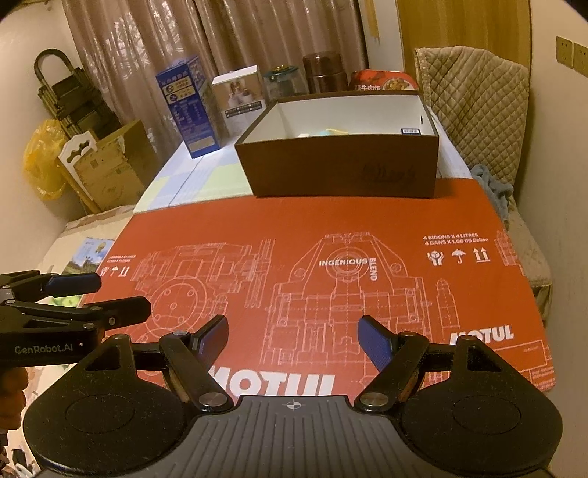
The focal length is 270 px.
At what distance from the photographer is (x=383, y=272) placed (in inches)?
13.76

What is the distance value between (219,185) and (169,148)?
156.5cm

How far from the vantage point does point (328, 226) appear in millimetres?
432

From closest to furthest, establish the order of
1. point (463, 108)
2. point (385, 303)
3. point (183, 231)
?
point (385, 303) → point (183, 231) → point (463, 108)

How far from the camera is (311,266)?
15.17 inches

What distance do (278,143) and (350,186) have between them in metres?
0.140

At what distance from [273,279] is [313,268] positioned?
0.057 m

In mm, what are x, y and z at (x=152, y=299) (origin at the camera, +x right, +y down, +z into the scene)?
(-233, 74, 408)

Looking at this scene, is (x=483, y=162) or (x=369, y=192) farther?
(x=483, y=162)

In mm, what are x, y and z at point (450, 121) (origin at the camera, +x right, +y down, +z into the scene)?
(479, -406, 664)

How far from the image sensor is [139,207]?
62.6cm

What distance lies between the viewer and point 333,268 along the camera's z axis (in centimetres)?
37.2

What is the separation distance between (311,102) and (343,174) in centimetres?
26.2

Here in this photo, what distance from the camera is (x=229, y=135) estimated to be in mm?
775

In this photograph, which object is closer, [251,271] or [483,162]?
[251,271]

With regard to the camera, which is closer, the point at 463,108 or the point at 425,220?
the point at 425,220

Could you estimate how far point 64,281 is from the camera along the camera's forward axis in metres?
0.169

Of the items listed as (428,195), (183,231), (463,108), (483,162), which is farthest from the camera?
(483,162)

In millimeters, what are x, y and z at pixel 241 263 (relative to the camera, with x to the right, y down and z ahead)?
(-80, 14, 419)

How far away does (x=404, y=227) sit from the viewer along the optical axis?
395 millimetres

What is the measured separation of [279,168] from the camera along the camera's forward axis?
45.8 centimetres

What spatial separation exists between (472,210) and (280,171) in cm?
33.7

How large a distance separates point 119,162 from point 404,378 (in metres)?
1.459
